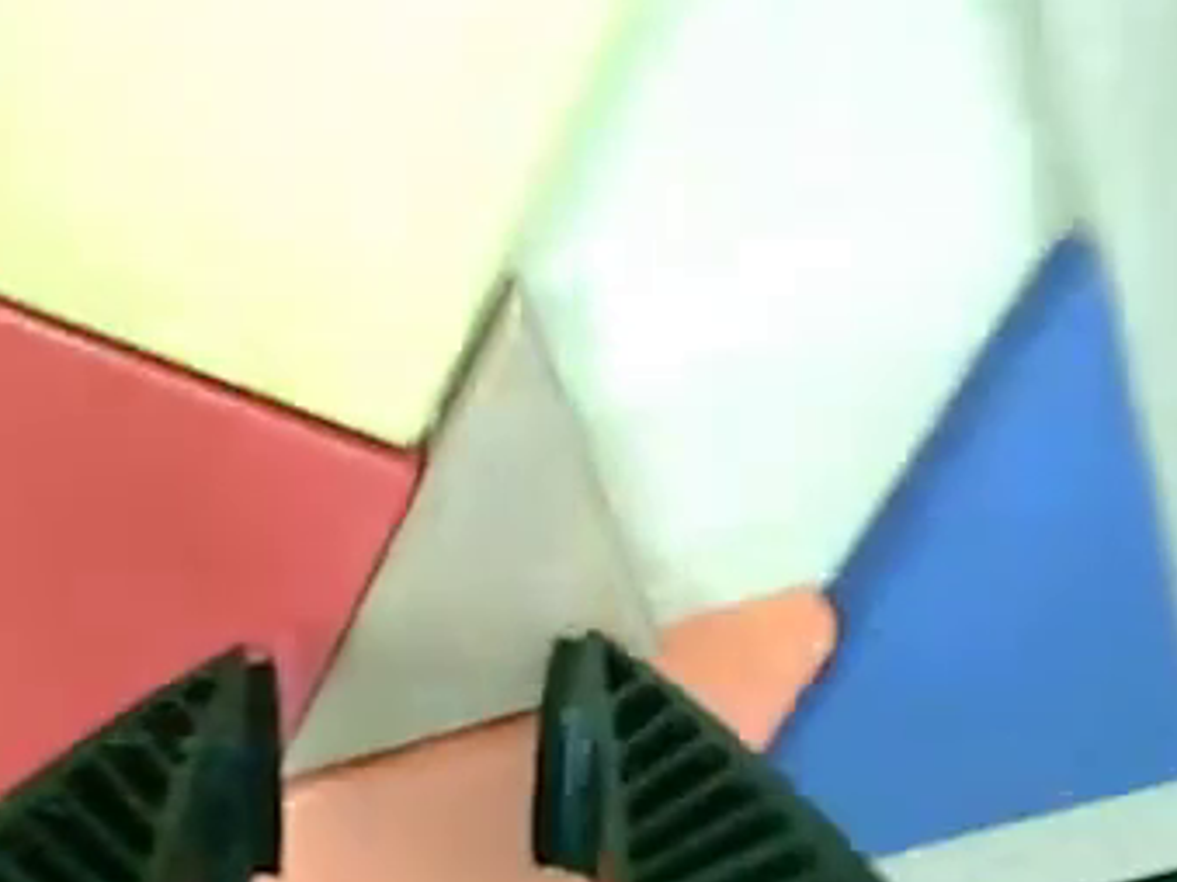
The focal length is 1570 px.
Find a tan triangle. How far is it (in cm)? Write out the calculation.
Pixel: (501, 560)
Endpoints: (399, 531), (648, 646)
Span in the image = √((648 - 399)² + (646 - 531)²) = 274 px
True span ≈ 2.4 cm
Distance from the camera = focal length · true span / span in the image = 1570 · 2.4 / 274 = 13.8 cm
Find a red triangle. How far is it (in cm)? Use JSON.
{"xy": [46, 515], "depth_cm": 13.3}
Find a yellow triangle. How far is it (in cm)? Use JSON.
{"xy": [210, 74], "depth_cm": 11.4}
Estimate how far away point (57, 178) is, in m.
0.118
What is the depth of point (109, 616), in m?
0.138
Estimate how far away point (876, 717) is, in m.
0.140
